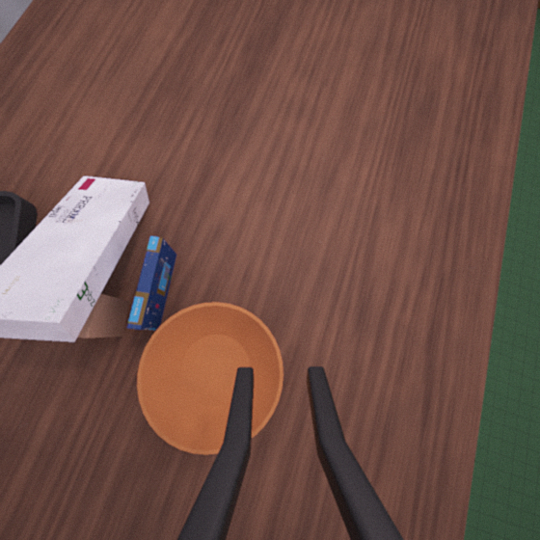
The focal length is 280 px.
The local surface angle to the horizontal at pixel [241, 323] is 53 degrees.
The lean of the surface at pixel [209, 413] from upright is 53 degrees.
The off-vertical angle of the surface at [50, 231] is 59 degrees.
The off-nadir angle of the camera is 13 degrees.
